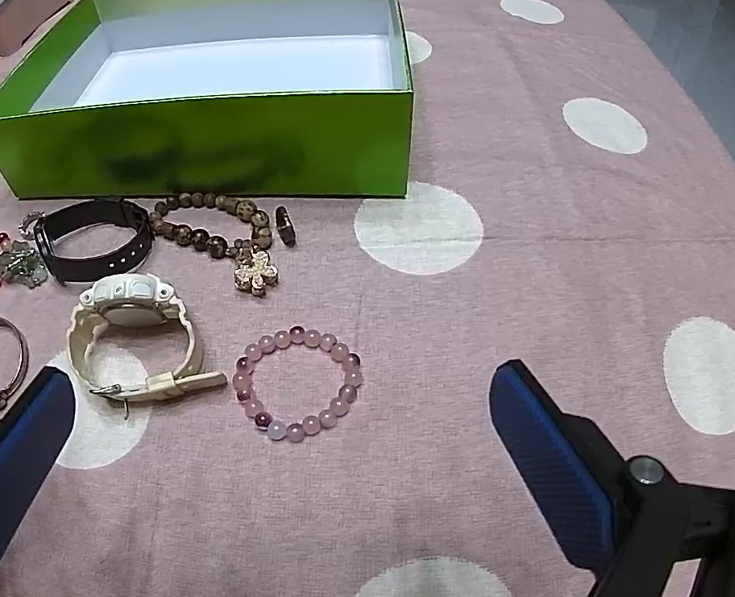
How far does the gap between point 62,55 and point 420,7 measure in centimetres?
34.3

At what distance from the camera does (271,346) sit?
0.23 metres

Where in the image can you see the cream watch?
(131,339)

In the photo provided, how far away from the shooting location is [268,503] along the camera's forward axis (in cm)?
19.3

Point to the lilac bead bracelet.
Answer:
[300,383]

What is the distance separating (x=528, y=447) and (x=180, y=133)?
23.0 centimetres

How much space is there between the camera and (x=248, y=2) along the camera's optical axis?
0.36 metres

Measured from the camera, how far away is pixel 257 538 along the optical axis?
18.5 cm

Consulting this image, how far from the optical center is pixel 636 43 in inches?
16.36

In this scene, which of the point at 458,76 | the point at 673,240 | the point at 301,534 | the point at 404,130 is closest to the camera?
the point at 301,534

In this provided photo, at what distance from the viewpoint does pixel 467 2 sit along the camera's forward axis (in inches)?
17.57

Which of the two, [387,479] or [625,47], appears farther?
[625,47]

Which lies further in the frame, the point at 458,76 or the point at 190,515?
the point at 458,76

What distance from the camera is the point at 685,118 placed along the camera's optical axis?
1.135 ft

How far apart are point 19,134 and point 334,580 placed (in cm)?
29.5

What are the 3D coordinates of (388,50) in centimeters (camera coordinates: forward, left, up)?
(37.8, -2.3, 20.5)

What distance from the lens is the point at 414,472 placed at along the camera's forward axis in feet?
0.67

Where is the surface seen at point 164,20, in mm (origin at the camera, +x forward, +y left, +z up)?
(366, 177, 247)

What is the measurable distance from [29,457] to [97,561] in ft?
0.43
